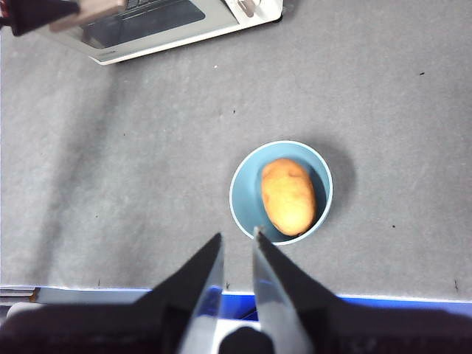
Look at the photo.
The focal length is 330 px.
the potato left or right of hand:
right
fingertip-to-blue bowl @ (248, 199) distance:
278mm
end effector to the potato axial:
208mm
